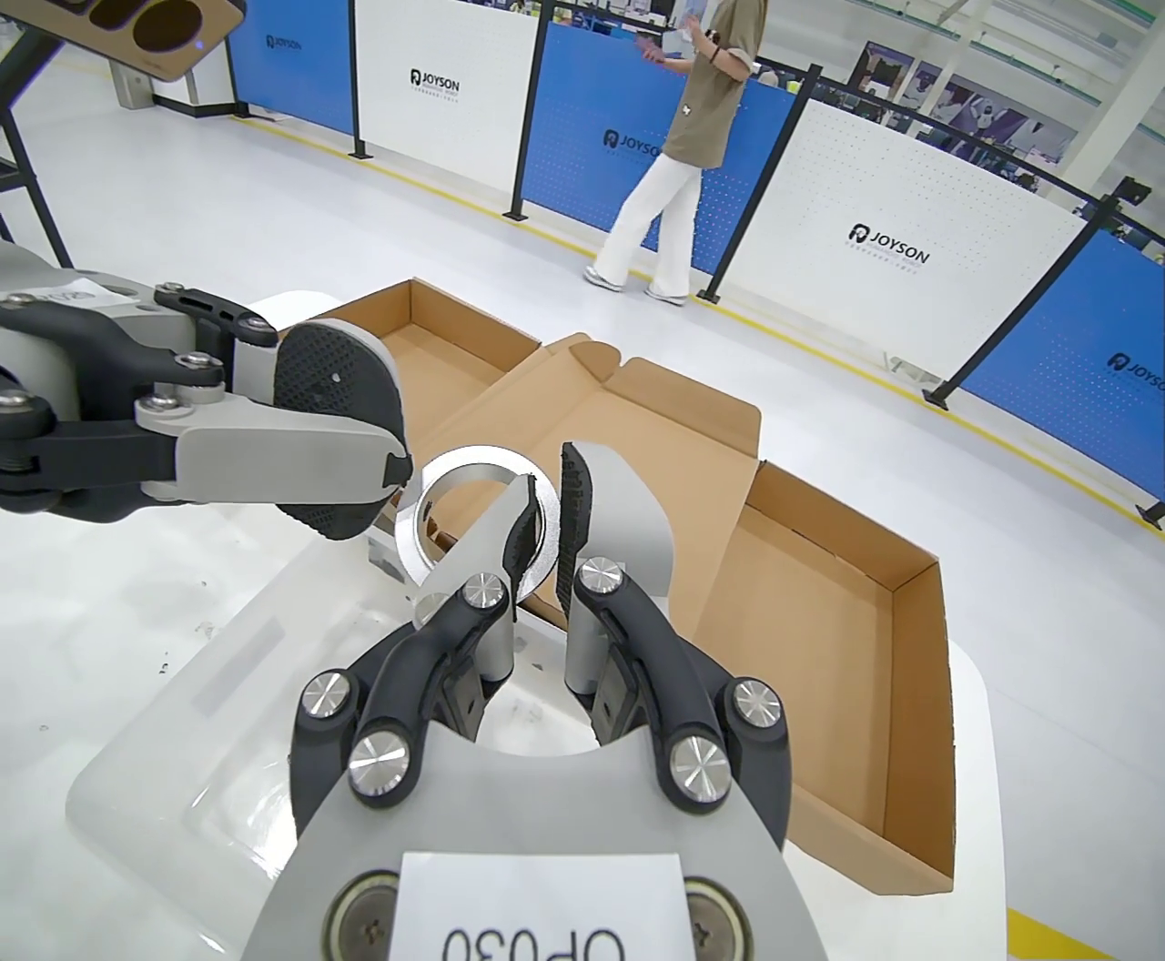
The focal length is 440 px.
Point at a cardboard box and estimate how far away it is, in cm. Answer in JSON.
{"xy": [823, 605], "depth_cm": 45.7}
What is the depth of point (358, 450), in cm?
11.2
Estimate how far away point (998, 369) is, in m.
2.275
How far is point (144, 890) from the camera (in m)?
0.223
